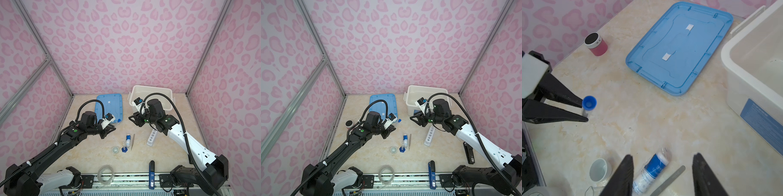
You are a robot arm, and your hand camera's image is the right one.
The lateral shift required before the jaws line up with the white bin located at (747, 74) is 12.3 cm to the right.
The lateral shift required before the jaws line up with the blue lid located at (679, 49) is 6.4 cm to the right.
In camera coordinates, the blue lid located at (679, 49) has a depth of 47.5 cm.
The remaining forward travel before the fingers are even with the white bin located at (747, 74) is 12.1 cm.
